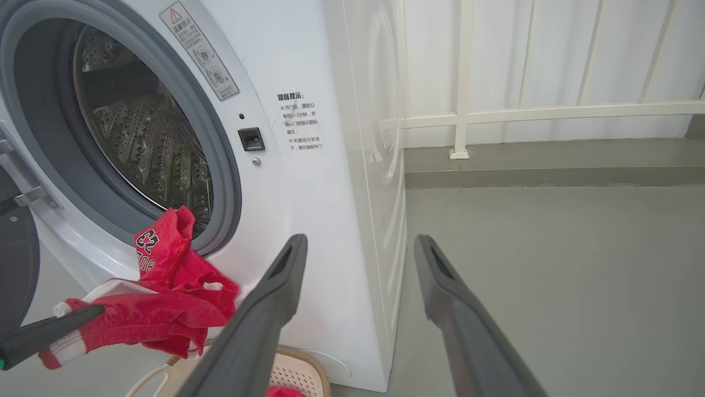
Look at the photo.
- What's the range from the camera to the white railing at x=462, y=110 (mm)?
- 908 mm.
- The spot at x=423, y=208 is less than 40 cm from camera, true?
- No.
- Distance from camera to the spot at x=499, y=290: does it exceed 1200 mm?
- No.
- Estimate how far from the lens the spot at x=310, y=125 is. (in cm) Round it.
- 21 cm.
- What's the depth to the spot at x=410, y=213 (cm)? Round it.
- 88 cm.
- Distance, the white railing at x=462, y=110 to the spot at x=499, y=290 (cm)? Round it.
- 60 cm.
